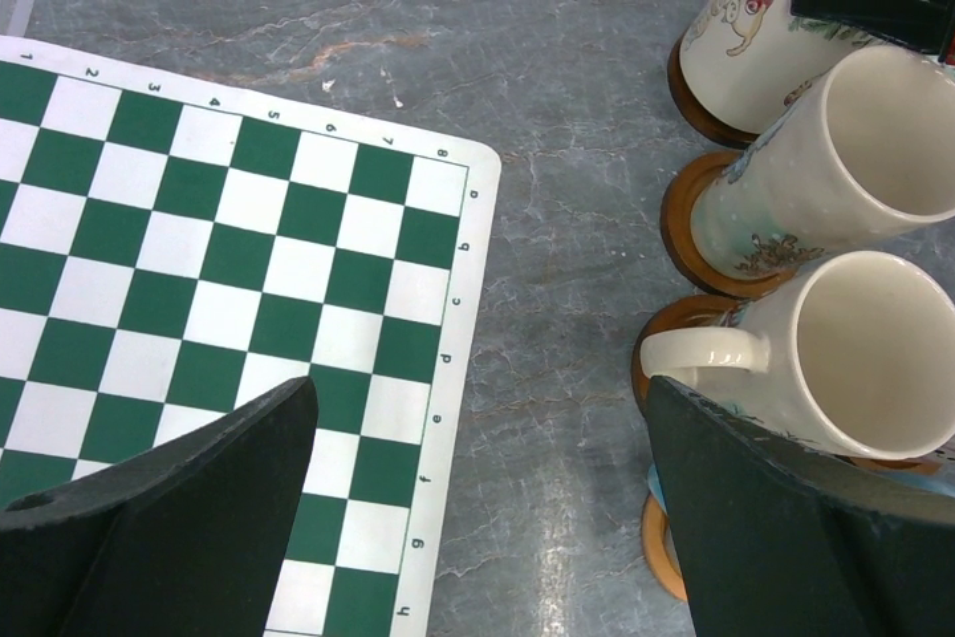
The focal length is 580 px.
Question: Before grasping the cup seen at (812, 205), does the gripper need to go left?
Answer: No.

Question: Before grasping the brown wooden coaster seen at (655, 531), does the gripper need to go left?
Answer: No.

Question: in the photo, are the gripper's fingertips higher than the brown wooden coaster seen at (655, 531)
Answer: Yes.

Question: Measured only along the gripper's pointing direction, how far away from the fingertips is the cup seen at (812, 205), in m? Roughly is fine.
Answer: About 0.15 metres.

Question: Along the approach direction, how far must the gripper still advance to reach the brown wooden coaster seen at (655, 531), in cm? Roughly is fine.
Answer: About 4 centimetres.

